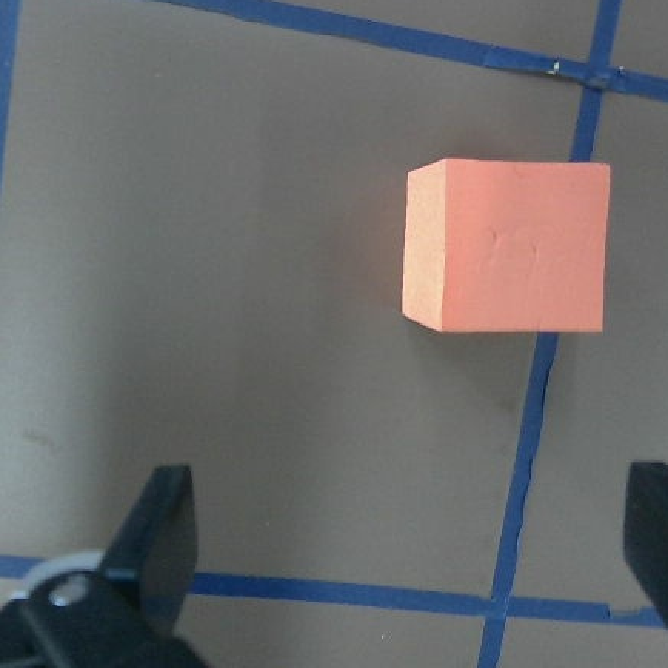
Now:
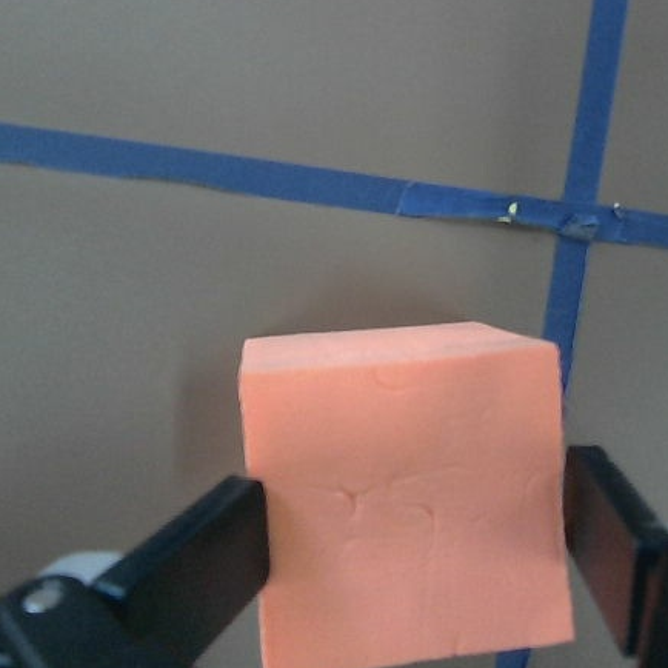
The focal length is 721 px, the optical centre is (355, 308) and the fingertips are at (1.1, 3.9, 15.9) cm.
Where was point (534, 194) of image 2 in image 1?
[570, 57]
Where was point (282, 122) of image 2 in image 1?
[415, 3]
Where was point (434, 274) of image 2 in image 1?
[506, 106]
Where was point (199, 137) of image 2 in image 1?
[365, 10]
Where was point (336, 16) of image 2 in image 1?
out of view
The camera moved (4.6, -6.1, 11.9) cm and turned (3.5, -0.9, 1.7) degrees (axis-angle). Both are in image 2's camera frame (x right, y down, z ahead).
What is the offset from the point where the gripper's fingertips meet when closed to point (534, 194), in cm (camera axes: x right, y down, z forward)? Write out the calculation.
Same point in image 1: (570, 57)
Lens distortion: small
With the camera's turn undone = (570, 57) rotated by (-3.5, 0.9, -1.7) degrees = (571, 98)
Parallax in y = 98 - 194 = -96 px
Pixels from centre = 98 - 308 = -210 px
Depth = (focal length * move down - pixels from centre * move ahead) / parallax = (721 * (-6.1) - (-210) * 11.9) / (-96) = (-4398.1 - (-2499)) / (-96) = -1899.1 / (-96) = 19.8 cm
Right of the camera = (x - centre x) * depth / focal length = (534 - 355) * 19.8 / 721 = 4.9 cm
Down from the camera = (y - centre y) * depth / focal length = (194 - 308) * 19.8 / 721 = -3.1 cm
Offset = (right, down, depth) - fingertips = (4.9, -3.1, 19.8) - (1.1, 3.9, 15.9) = (3.8, -7.0, 3.9) cm
Between the fingers? no
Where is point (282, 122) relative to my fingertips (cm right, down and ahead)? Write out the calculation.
Same point in image 1: (415, 3)
Lens distortion: small
With the camera's turn undone = (415, 3) rotated by (-3.5, 0.9, -1.7) degrees = (417, 52)
Parallax in x = 417 - 282 = 135 px
Pixels from centre = 417 - 355 = 62 px
Depth = (focal length * move right - pixels from centre * move ahead) / parallax = (721 * 4.6 - 62 * 11.9) / 135 = (3316.6 - 737.8) / 135 = 2578.8 / 135 = 19.1 cm
Right of the camera = (x - centre x) * depth / focal length = (282 - 355) * 19.1 / 721 = -1.9 cm
Down from the camera = (y - centre y) * depth / focal length = (122 - 308) * 19.1 / 721 = -4.9 cm
Offset = (right, down, depth) - fingertips = (-1.9, -4.9, 19.1) - (1.1, 3.9, 15.9) = (-3.0, -8.8, 3.2) cm
Between the fingers? no
